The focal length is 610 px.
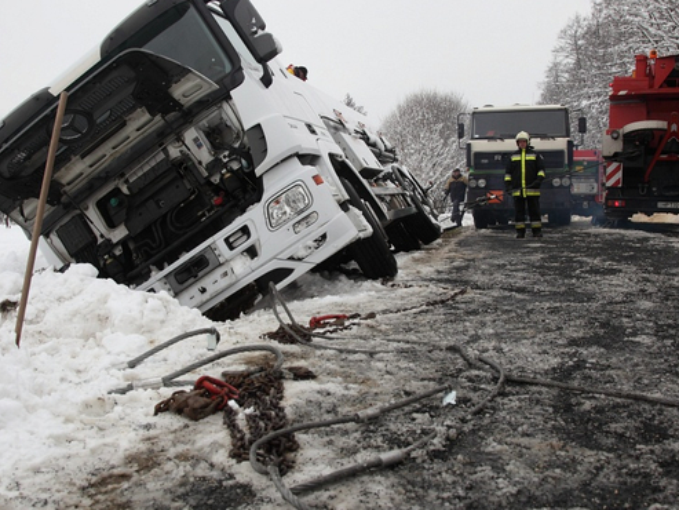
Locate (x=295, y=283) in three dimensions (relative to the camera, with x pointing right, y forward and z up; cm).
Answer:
(-44, 610, -28)

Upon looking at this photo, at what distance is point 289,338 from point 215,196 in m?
1.86

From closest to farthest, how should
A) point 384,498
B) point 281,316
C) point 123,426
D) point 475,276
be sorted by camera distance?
point 384,498 < point 123,426 < point 281,316 < point 475,276

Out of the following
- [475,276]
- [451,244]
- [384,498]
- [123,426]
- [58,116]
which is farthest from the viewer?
[451,244]

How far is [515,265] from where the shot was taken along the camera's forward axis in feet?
22.2

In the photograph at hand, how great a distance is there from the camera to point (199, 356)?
3.26m

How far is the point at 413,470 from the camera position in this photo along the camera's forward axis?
1.88 m

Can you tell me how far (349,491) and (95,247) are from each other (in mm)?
4032

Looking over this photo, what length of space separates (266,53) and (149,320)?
263 cm

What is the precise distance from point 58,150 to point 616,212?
1055cm

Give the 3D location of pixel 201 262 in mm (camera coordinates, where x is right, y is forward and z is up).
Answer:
(-1067, 4742, -58)

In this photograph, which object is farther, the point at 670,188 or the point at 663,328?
the point at 670,188

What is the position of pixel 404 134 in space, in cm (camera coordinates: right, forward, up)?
(540, 5127, 1008)

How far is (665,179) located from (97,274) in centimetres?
1034

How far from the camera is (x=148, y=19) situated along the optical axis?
4897 millimetres

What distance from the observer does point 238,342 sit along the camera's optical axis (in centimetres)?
368

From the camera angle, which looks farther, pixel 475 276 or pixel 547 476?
pixel 475 276

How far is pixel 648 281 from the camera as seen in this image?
5.21 m

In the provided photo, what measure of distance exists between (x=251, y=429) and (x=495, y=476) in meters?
0.85

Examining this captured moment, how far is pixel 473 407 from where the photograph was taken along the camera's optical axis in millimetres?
2391

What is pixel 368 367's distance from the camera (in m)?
3.00

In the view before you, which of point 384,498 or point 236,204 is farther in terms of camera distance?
point 236,204

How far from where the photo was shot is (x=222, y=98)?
4.82 metres
